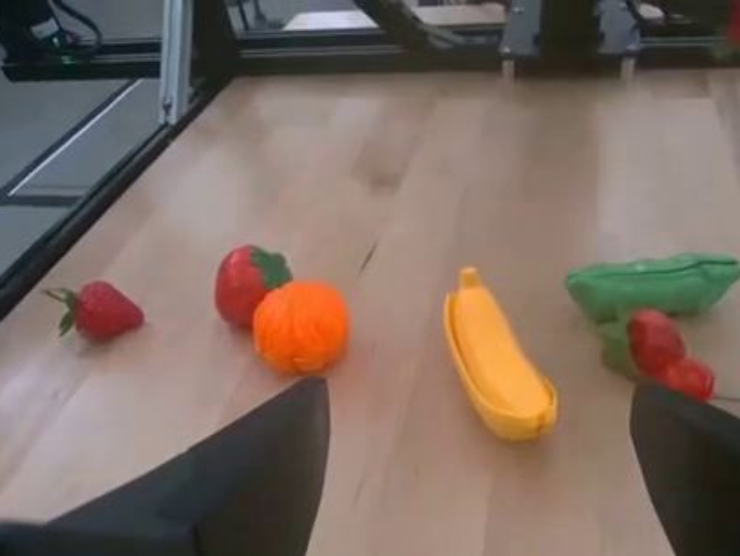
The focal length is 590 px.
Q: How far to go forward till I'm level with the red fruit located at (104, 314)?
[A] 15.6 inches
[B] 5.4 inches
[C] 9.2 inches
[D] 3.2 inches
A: C
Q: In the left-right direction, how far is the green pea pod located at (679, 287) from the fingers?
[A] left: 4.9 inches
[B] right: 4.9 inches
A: B
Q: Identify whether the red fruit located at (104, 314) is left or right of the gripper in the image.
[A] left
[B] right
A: A
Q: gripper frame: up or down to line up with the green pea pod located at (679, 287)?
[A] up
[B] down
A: B
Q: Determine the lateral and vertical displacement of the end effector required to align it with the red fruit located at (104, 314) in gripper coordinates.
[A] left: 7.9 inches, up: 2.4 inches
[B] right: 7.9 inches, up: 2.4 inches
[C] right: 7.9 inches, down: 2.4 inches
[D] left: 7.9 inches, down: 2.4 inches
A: D
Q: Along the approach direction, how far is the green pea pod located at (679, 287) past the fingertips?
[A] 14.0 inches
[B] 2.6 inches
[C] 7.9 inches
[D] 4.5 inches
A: C
